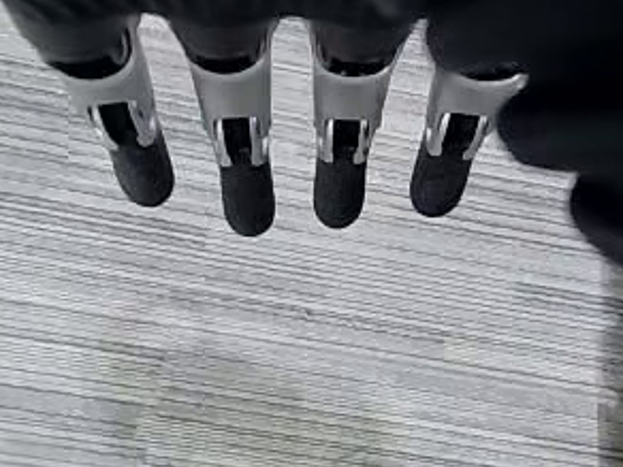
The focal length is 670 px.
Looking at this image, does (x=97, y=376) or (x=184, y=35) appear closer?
(x=184, y=35)

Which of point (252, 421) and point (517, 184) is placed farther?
point (517, 184)

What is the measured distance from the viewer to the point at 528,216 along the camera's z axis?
1.899 feet

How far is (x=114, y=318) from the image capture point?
19.49 inches

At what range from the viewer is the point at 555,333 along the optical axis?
54.0 cm

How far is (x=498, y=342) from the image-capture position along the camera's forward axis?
0.530 m

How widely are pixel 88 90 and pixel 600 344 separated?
0.493 meters

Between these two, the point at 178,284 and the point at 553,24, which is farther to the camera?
the point at 178,284

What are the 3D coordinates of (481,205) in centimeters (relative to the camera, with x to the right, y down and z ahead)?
(14.3, -2.2, 57.6)

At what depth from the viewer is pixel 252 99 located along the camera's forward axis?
0.171m

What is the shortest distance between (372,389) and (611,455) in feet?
0.626

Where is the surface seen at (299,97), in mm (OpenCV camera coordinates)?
(-11, -117, 594)

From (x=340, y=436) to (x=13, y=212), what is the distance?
305 mm

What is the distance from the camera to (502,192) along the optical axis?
58.4 centimetres

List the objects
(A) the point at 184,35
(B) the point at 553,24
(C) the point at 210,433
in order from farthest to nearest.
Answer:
(C) the point at 210,433
(A) the point at 184,35
(B) the point at 553,24

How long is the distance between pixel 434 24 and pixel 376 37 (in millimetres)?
76

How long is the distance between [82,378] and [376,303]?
23.1 cm

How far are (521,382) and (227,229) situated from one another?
0.860 ft

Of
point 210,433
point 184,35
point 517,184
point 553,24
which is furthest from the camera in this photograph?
point 517,184

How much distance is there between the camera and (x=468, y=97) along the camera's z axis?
16.7 centimetres

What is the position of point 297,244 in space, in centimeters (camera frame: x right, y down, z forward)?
(-1.1, 0.9, 53.9)

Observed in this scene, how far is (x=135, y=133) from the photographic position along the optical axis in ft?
0.581

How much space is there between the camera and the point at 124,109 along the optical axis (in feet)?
0.550
